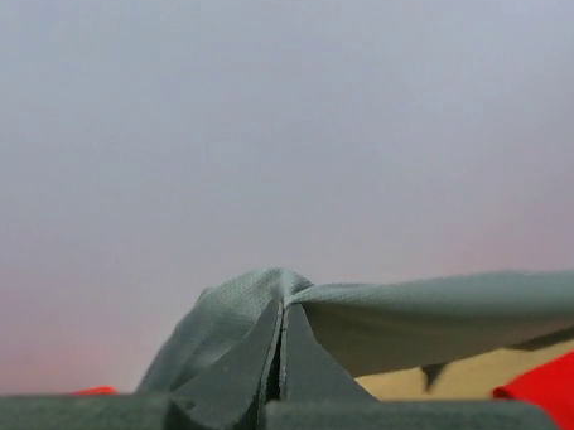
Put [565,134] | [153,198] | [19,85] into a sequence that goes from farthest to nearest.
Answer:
[565,134], [153,198], [19,85]

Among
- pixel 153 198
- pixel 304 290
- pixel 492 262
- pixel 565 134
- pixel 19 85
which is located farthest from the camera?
pixel 492 262

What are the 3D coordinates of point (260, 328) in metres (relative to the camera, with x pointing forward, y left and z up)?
(0.117, 0.006, -0.027)

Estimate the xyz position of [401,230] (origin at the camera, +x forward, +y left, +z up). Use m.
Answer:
(0.754, -0.176, -0.024)

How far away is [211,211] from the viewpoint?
2.087 ft

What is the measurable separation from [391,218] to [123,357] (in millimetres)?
436

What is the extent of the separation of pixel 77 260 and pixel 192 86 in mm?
252

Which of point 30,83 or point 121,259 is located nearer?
point 30,83

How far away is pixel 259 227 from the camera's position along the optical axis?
2.198ft

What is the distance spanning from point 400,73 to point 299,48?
144 millimetres

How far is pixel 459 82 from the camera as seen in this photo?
67.5 centimetres

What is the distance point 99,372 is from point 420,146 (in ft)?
1.815

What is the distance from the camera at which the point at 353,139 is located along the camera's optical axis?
660 mm

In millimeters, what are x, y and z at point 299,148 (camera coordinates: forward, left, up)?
(639, -16, 84)

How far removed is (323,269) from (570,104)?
46.2 cm

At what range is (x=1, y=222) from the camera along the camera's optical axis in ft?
1.828

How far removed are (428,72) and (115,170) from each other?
0.412m

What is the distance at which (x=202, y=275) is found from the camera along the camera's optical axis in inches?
26.46

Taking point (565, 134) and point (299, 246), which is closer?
point (299, 246)

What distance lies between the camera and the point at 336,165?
2.192ft

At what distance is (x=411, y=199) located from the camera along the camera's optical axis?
0.735 meters

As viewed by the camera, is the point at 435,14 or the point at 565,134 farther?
the point at 565,134

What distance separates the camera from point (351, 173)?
0.681 m
